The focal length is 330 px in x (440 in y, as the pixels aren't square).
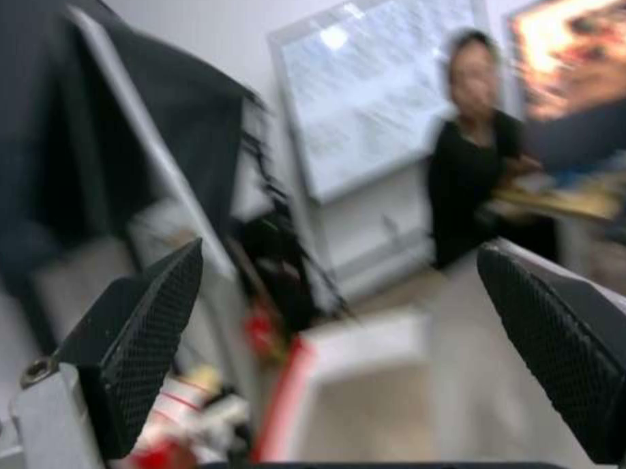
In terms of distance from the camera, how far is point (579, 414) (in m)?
0.076

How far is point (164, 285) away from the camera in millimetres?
93

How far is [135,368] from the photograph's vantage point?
0.078 meters

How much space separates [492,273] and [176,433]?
61.6cm

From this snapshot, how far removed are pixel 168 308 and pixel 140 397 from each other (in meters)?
0.020

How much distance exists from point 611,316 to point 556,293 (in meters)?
0.011

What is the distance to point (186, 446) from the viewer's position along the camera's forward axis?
1.841ft

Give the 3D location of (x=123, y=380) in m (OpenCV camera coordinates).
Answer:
(-0.043, 0.025, 0.073)

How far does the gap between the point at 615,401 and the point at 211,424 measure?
2.017 ft

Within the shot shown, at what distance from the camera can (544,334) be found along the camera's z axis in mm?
87

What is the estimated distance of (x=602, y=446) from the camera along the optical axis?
0.071 meters

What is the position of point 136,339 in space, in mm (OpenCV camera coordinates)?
(-42, 19, 78)

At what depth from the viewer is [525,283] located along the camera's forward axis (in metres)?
0.094

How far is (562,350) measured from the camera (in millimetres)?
80

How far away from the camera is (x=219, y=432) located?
1.860 ft

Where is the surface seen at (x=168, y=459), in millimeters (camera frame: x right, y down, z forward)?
(-246, 287, 554)

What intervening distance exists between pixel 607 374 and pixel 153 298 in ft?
0.346
